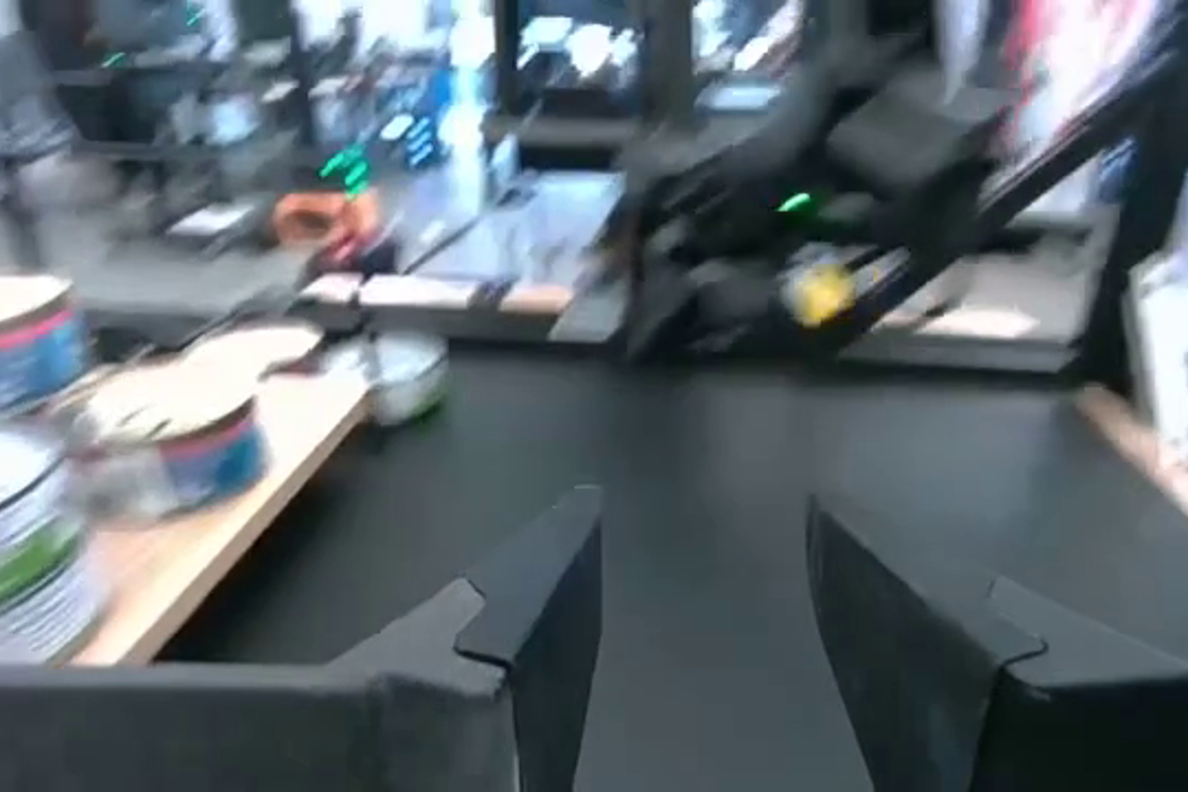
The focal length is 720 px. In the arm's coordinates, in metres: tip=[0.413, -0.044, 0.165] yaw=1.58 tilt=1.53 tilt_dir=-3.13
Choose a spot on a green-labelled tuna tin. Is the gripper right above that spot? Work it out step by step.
Green-labelled tuna tin: at (3, 520)
Spot straight below the gripper: below the image
Gap right in the image ~ -0.198 m
Gap up in the image ~ 0.087 m
Image right, in the arm's axes = (cos(yaw), sin(yaw)) = (cos(1.58), sin(1.58)) = (-0.009, 1.000)
Image up, in the arm's axes = (-sin(yaw), cos(yaw)) = (-1.000, -0.009)
Move = gap right * image right + gap up * image up = -0.198 * (-0.009, 1.000) + 0.087 * (-1.000, -0.009) = (-0.085, -0.199) m
New position = tip + move = (0.413, -0.044) + (-0.085, -0.199) = (0.328, -0.243) m
Length of the move = sqrt((-0.085)**2 + (-0.199)**2) = 0.216 m
Lined up (within 0.02 m)? 0.216 >= 0.02, so no
